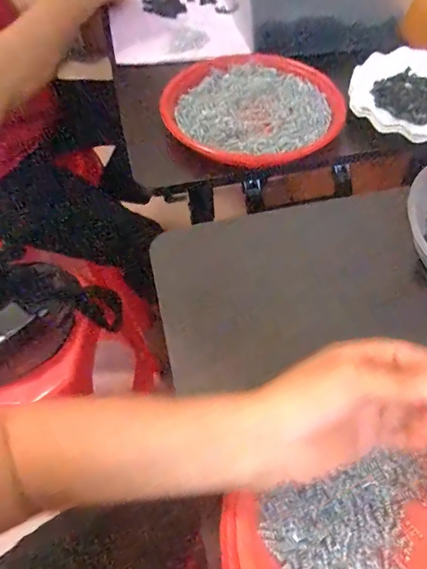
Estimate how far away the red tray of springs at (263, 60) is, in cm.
59.6
